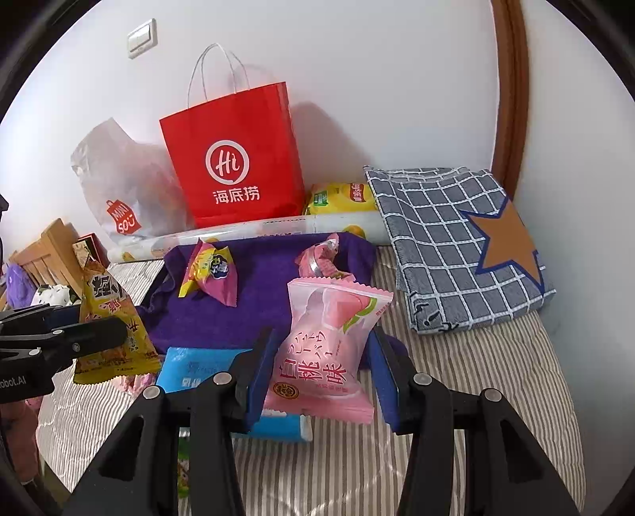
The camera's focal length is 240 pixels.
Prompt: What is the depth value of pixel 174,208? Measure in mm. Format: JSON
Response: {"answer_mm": 441}

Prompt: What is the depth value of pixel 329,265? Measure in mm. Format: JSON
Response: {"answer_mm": 304}

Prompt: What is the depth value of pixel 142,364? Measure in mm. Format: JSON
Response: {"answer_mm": 122}

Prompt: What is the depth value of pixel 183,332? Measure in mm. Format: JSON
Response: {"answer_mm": 302}

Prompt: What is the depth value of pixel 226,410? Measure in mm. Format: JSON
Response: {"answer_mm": 65}

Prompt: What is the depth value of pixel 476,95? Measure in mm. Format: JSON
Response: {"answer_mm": 343}

